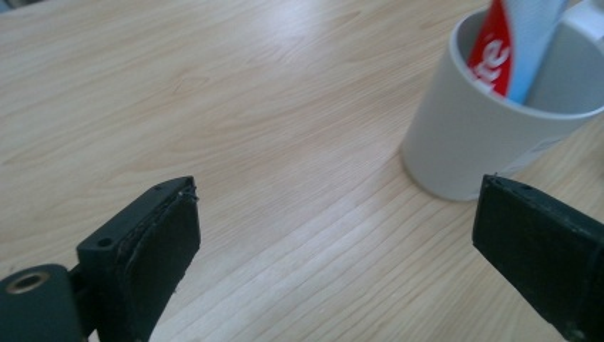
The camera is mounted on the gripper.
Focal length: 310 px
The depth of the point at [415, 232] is 202 mm.
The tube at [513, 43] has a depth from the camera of 137 mm.
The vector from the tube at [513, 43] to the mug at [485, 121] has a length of 36 mm.
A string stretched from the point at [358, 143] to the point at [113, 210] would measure 177 mm.
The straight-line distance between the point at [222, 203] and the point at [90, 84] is 163 mm.
